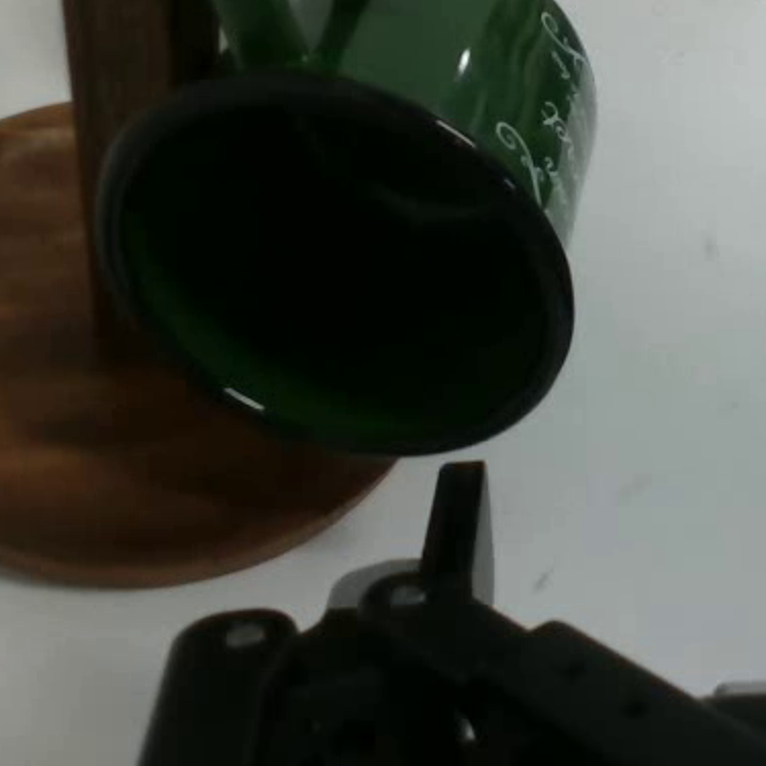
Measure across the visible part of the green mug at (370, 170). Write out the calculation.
Actual size: about 7.3 cm
Edge pixels: (173, 97), (564, 243)
Size in the image = sqrt((564 - 173)^2 + (243 - 97)^2) = 417 px
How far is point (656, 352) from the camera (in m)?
0.362
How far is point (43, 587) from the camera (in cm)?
28.6
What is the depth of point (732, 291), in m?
0.381
